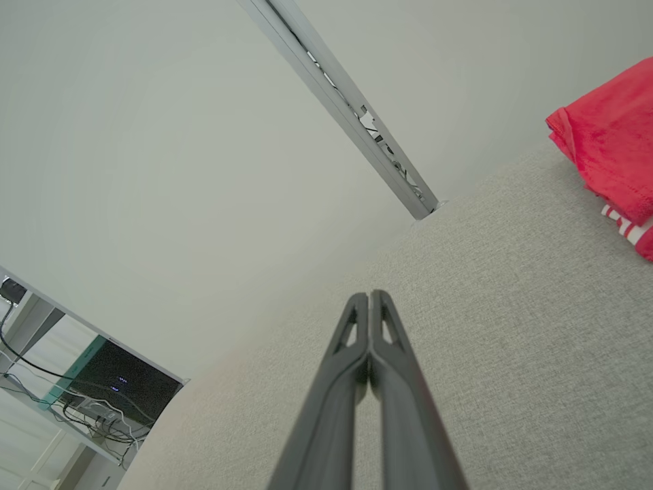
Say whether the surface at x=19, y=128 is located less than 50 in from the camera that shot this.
Yes
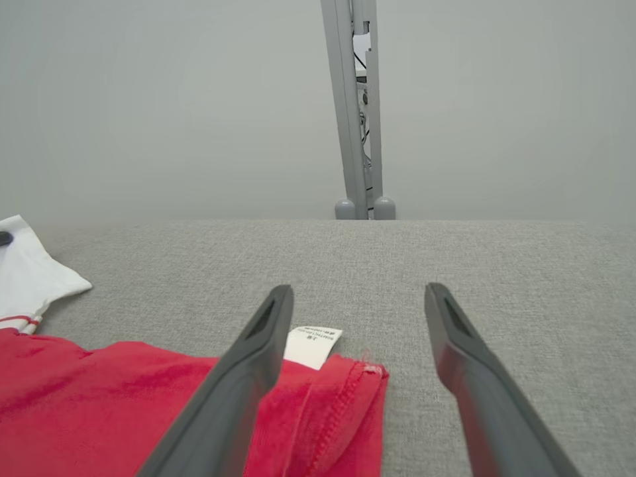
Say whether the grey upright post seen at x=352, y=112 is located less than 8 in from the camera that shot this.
No
